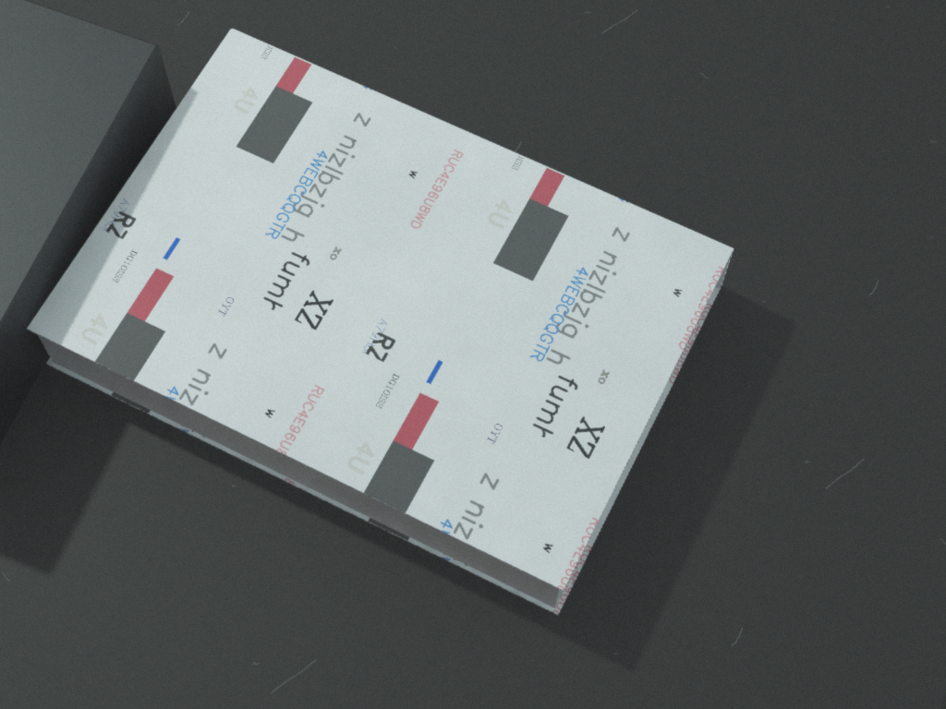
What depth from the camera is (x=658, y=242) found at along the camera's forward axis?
622 mm

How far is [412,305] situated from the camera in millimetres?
611

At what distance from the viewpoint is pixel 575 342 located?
60.5 centimetres

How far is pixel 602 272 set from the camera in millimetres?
617

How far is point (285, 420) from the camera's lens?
1.941 ft

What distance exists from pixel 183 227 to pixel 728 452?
220mm

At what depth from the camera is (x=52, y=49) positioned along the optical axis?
63.1 centimetres

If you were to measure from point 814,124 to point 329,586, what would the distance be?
27.4 centimetres

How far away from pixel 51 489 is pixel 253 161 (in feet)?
0.474

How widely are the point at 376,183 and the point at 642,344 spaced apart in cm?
11.9

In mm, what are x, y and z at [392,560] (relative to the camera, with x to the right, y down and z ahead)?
(-29, 75, 605)

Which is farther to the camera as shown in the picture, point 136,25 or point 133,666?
point 136,25

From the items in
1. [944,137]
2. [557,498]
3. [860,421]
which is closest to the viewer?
[557,498]

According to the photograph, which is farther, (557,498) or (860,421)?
(860,421)

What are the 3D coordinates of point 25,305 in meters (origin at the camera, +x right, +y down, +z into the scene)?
(-0.161, -0.018, 0.598)

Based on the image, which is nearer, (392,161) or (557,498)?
(557,498)

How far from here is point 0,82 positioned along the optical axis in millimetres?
624

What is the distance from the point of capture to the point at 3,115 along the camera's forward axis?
61.8cm

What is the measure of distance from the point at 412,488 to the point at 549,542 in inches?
2.01

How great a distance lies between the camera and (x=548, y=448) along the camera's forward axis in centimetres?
58.8

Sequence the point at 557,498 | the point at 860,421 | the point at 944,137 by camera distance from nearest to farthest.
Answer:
the point at 557,498
the point at 860,421
the point at 944,137

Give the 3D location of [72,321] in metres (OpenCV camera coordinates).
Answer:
(-0.146, -0.012, 0.607)

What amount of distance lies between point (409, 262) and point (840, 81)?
20.6cm
